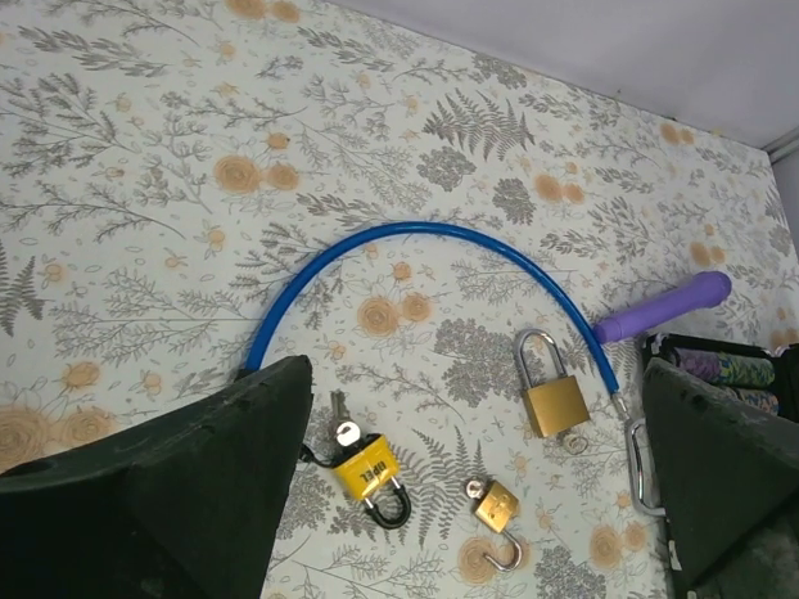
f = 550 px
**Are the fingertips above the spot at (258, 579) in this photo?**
Yes.

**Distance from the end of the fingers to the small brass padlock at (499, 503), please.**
I'd put it at 39.7 cm.

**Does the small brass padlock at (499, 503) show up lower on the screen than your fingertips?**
Yes.

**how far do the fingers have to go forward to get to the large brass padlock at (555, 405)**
It's 19.6 cm.

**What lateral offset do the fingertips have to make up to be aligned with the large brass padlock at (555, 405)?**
7.8 cm to the right.

